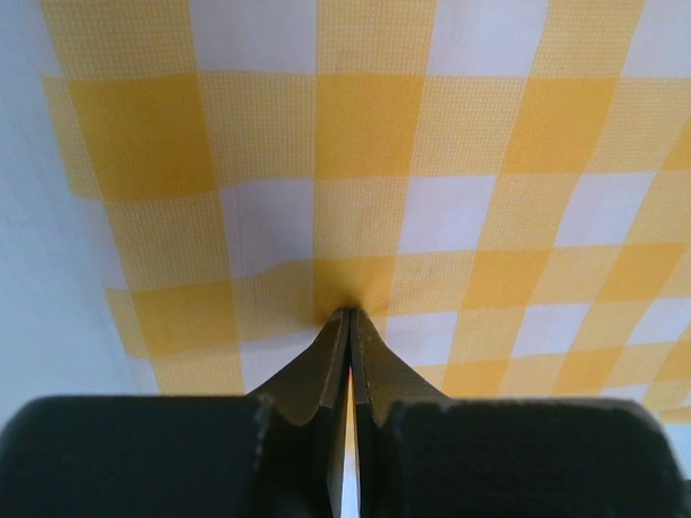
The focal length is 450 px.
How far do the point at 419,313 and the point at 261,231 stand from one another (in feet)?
0.205

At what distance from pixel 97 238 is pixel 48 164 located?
0.022 m

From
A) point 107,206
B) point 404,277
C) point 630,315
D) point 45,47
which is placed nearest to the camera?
point 45,47

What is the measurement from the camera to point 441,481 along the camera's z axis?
0.028m

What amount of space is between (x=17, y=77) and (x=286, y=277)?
0.263ft

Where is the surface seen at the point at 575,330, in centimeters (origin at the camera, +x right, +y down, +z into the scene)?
(9.0, 2.8, 17.1)

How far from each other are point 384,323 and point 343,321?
0.029 meters

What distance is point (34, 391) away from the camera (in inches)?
5.77

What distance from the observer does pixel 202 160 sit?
0.368 ft

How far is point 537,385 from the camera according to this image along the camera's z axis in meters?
0.187

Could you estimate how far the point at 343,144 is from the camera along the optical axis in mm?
116

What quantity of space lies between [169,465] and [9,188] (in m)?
0.112

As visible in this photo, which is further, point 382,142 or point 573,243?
point 573,243

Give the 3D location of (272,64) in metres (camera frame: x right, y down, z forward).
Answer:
(-0.017, -0.045, 0.102)

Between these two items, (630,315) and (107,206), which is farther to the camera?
(630,315)

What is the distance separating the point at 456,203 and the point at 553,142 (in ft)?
0.104

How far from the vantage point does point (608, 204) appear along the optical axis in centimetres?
14.0

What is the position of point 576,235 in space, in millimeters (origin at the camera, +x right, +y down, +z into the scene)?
(77, -8, 145)

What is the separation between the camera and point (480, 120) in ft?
0.388

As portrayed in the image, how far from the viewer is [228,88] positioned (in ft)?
0.341

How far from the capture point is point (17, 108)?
100 millimetres

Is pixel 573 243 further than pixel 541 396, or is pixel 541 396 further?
pixel 541 396

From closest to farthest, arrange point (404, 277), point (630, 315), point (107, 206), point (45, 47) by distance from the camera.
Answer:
point (45, 47), point (107, 206), point (404, 277), point (630, 315)
